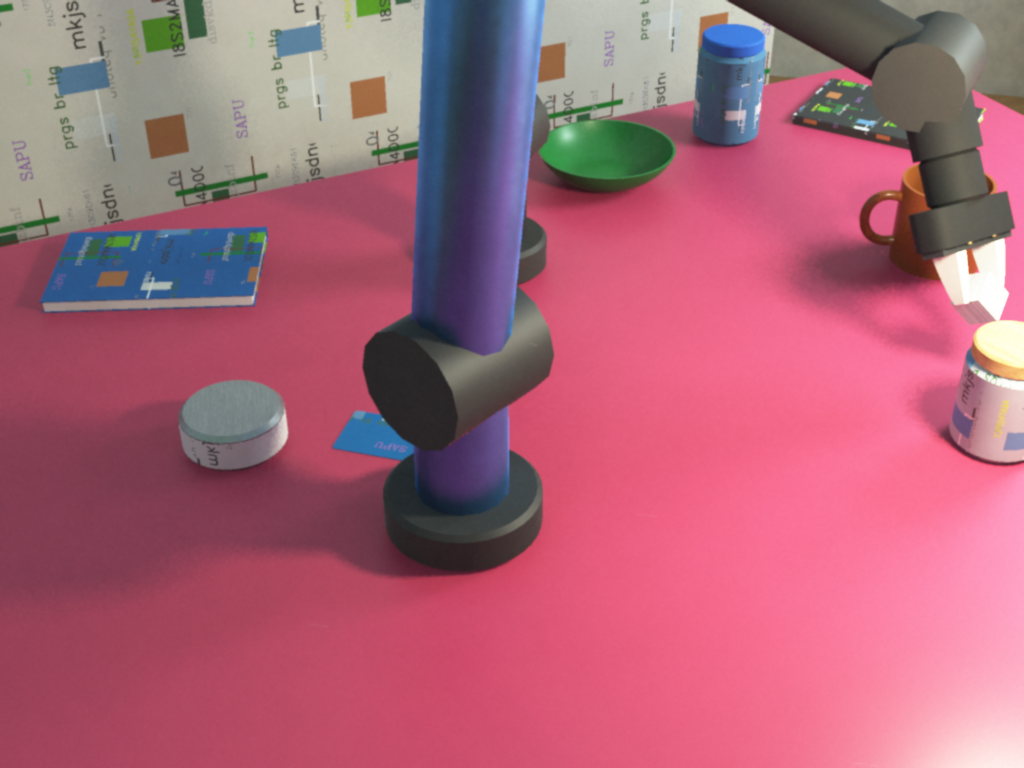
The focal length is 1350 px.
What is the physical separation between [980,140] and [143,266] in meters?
0.778

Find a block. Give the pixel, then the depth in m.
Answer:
(982,299), 1.106 m

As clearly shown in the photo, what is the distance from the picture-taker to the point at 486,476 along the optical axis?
3.171 ft

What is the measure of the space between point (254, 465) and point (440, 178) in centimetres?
36.0

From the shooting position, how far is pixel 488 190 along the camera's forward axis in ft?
2.687

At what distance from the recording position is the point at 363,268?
134.2cm

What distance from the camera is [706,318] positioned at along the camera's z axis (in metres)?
1.263

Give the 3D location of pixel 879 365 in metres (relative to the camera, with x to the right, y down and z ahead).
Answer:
(0.325, -0.016, 1.198)

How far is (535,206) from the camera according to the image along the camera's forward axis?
1.448 meters

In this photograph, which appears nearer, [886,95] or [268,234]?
[886,95]

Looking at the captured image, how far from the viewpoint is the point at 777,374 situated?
3.895 feet

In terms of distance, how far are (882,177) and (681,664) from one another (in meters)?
0.784

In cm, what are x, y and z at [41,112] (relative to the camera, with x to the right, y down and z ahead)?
(-56.8, -32.8, 163.4)

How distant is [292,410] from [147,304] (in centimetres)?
22.8

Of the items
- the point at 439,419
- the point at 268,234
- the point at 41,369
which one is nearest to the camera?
the point at 439,419

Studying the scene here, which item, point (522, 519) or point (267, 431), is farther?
point (267, 431)

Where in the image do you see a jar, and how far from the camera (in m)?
(729, 85), 1.518 m

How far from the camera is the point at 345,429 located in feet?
3.684

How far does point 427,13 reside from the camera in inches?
30.26
